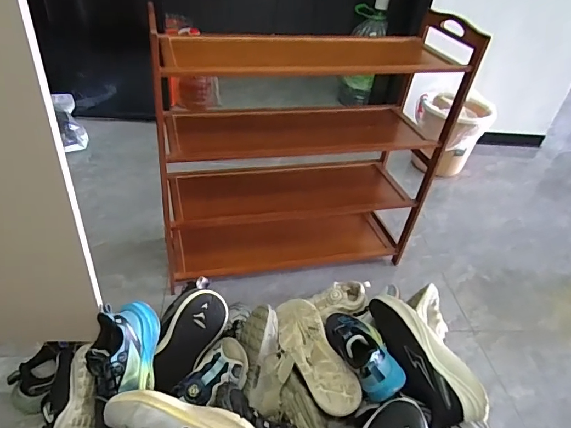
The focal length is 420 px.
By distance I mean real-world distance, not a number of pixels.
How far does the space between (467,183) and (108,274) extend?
4.245 feet

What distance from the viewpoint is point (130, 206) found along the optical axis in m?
1.337

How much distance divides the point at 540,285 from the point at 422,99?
2.426 feet

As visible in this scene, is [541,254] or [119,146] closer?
[541,254]

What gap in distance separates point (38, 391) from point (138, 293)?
0.311 metres

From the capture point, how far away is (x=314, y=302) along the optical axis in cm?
104.7

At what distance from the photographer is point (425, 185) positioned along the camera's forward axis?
1073 mm

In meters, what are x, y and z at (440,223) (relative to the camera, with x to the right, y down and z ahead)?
(0.600, 0.038, 1.685)

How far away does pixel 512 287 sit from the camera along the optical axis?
1.229 meters

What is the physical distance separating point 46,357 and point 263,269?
55.9cm

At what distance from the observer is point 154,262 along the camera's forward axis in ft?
3.782

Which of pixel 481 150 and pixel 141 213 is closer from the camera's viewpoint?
pixel 141 213

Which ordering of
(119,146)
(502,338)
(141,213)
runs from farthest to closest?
1. (119,146)
2. (141,213)
3. (502,338)

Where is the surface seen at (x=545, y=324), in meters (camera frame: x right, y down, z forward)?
(0.677, 0.291, 1.148)

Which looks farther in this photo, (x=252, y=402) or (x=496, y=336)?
(x=496, y=336)

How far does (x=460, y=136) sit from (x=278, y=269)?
88.8 cm

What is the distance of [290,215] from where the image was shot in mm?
1200

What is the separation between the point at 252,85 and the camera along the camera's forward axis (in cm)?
215.8

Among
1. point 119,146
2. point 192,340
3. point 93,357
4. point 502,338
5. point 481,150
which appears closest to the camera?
point 93,357

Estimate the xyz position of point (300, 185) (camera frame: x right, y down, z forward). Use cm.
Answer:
(3.9, -8.1, 120.4)

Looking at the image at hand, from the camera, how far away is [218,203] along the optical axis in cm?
111.7

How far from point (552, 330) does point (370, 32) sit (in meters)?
1.363

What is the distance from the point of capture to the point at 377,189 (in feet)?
3.993
